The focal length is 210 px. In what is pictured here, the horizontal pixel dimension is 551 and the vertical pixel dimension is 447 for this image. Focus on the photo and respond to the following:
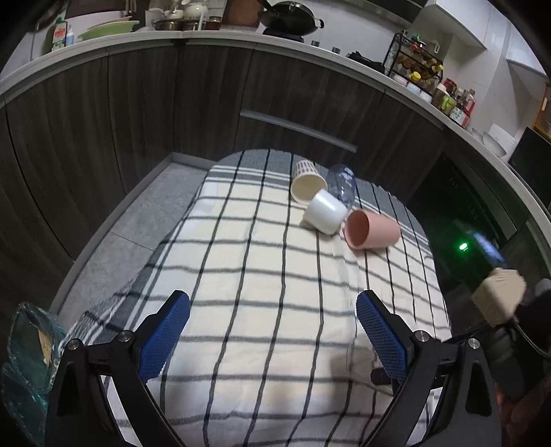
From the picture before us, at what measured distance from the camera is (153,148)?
3.007 ft

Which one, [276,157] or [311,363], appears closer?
[311,363]

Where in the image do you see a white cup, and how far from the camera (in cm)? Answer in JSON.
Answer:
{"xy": [325, 211], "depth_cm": 35.9}

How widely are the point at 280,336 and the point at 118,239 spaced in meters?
0.897

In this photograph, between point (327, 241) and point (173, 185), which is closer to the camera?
point (327, 241)

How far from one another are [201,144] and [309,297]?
1074mm

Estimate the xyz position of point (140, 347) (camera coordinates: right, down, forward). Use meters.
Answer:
(-0.050, 0.043, 0.059)

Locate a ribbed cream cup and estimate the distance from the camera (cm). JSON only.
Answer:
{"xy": [307, 181], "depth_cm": 41.0}

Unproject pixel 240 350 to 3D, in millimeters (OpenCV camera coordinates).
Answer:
(-40, 144, 229)

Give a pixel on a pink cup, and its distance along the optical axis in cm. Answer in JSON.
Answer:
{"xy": [372, 230], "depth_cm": 34.5}

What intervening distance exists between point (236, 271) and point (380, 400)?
29.8 centimetres

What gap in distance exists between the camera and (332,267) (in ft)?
1.151

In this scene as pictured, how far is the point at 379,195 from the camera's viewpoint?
1.835 feet

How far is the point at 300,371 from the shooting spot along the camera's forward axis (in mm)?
226

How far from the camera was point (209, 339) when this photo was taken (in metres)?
0.227

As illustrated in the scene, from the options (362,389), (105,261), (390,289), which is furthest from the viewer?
(105,261)

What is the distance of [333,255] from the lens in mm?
367

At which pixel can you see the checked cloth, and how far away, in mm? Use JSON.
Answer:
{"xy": [262, 275], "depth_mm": 309}

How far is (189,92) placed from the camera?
33.11 inches

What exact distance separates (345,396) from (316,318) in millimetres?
127

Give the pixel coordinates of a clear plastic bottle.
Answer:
[341,184]

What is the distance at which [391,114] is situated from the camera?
746 mm
